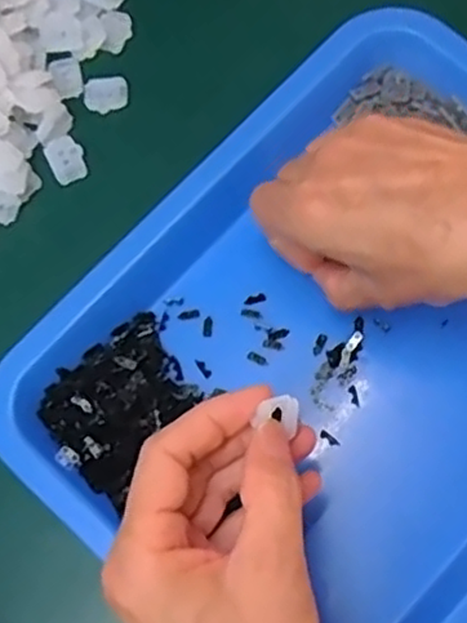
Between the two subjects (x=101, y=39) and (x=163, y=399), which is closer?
(x=163, y=399)

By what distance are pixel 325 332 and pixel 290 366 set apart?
2.3 centimetres

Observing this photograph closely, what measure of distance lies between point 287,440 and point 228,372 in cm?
8.0

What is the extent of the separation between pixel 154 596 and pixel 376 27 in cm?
28.4

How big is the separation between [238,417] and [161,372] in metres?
0.089

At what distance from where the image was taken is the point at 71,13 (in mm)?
410

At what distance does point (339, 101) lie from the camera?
1.258ft

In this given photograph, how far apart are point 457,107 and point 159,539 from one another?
0.831 feet

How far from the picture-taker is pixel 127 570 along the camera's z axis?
23.3 centimetres

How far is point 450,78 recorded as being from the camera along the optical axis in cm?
36.5

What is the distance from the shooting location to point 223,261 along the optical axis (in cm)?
37.0

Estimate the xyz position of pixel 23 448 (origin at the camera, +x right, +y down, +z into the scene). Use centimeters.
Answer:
(-8.8, 5.9, 32.3)

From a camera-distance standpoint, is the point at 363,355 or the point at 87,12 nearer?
the point at 363,355

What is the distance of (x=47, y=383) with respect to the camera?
1.133 feet

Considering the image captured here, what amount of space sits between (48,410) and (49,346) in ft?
0.096

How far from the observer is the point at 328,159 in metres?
0.295

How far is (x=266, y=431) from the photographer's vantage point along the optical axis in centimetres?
26.8

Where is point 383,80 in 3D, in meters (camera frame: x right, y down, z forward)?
(0.075, -0.113, 0.378)

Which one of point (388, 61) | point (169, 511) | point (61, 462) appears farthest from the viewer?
point (388, 61)

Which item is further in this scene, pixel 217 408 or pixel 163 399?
pixel 163 399

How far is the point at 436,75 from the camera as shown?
1.207ft

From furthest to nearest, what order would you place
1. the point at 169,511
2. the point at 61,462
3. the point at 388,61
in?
the point at 388,61 → the point at 61,462 → the point at 169,511

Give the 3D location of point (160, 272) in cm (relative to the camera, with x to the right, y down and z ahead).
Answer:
(-3.4, -1.8, 37.1)
